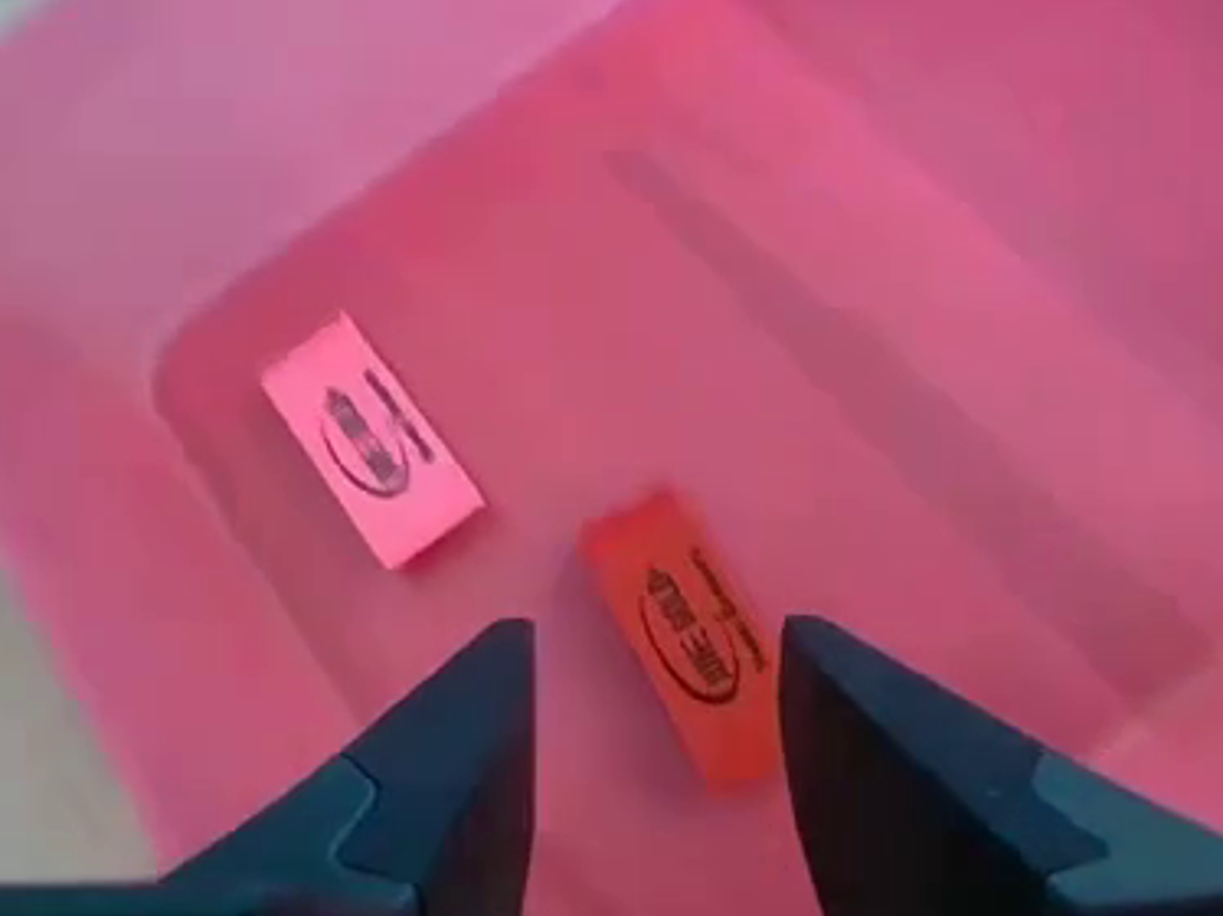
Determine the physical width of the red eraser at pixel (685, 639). Best guess: 1.9 centimeters.
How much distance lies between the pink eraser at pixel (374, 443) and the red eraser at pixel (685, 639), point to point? It comes to 6.6 centimeters.
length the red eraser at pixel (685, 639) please Around 5.0 centimeters long.
